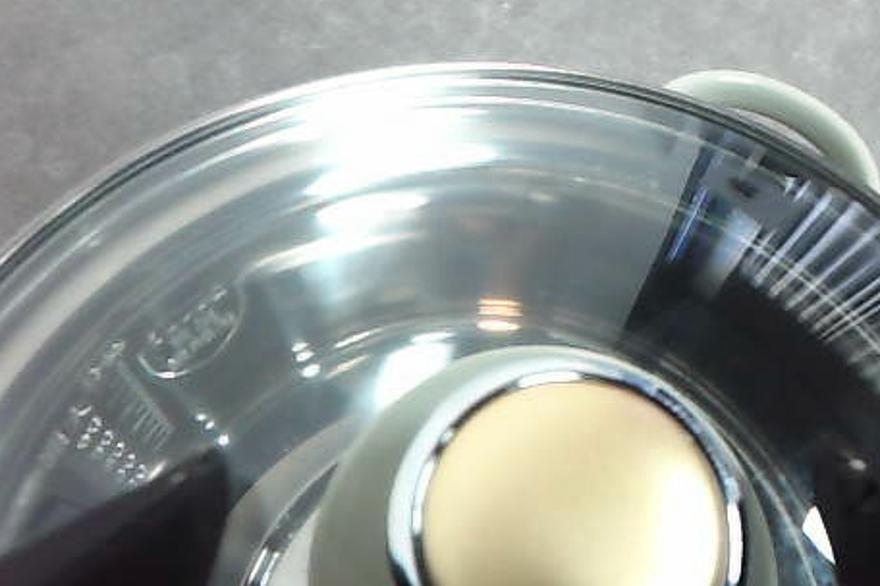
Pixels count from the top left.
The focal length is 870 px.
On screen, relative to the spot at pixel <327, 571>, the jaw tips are higher.
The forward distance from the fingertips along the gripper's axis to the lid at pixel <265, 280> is 7.5 cm.
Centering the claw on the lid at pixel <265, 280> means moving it 5.9 cm to the left and 0.5 cm up.
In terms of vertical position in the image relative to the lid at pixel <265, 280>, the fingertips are further down.
